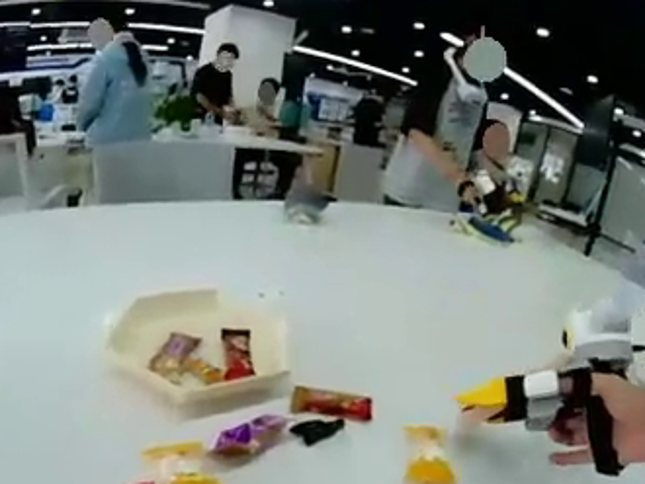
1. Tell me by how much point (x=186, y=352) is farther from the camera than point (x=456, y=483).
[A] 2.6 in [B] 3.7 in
B
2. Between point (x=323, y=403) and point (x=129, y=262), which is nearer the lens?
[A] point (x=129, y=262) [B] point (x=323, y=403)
B
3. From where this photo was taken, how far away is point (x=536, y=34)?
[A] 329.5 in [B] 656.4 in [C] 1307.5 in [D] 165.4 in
D
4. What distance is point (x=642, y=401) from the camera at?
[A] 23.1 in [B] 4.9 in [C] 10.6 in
C
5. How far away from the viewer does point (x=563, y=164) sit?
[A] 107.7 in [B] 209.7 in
B
